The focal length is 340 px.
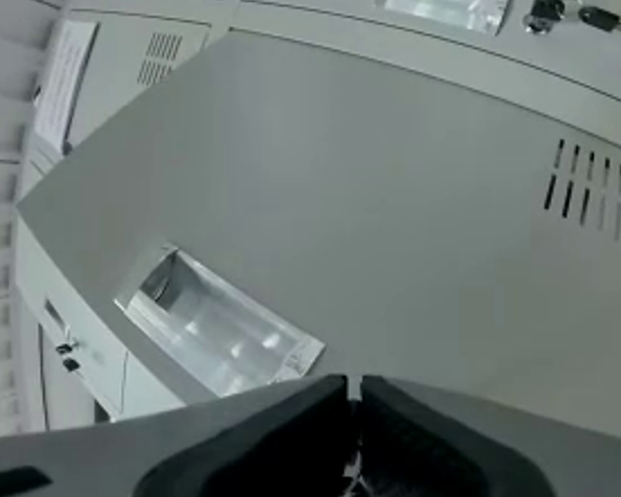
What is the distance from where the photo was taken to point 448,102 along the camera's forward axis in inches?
8.34

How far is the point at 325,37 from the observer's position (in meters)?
0.255

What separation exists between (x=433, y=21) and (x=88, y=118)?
480 mm

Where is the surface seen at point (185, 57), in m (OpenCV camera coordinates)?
(-0.143, -0.207, 0.336)

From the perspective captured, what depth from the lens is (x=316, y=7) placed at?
25.6 centimetres

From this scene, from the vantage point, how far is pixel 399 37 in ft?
0.742

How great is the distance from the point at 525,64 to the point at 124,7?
1.679 ft

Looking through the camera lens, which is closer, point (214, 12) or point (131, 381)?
point (214, 12)

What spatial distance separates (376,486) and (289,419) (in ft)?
0.136

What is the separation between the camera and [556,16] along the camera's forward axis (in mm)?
154

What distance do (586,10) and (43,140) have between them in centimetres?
76.5

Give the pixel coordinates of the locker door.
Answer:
(374, 248)

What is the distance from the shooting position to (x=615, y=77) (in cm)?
15.7

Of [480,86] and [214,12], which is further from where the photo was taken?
[214,12]

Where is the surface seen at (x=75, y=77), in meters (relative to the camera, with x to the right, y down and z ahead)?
(-0.386, -0.262, 0.460)

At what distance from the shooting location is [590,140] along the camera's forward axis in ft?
0.571

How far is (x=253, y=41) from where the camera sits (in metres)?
0.283
